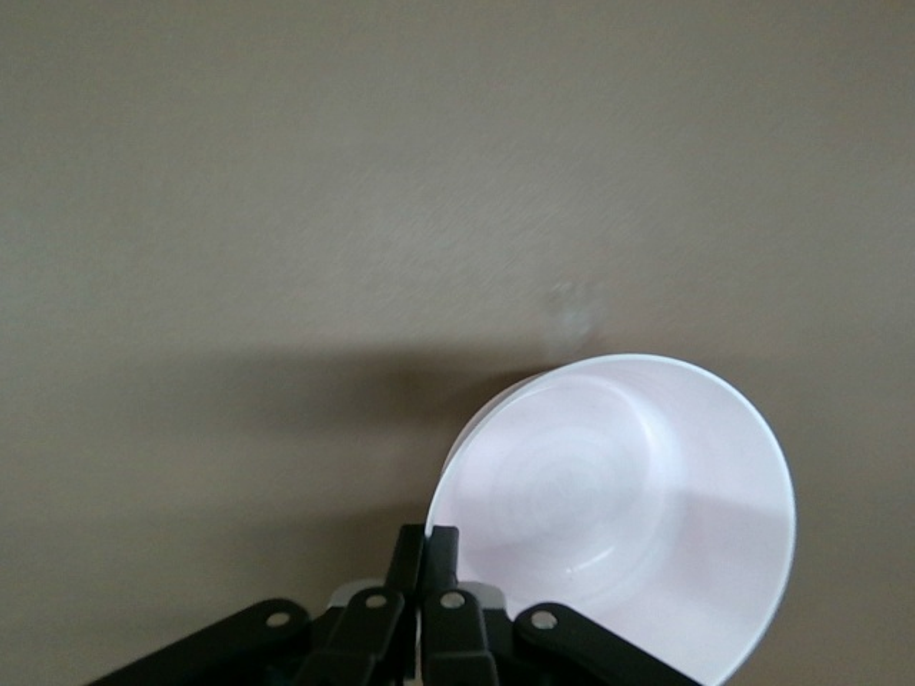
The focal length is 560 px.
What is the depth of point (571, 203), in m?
0.204
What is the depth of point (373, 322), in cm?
20.5
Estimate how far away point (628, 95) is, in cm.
20.1
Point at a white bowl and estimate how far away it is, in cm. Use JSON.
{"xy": [618, 486], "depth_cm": 20.6}
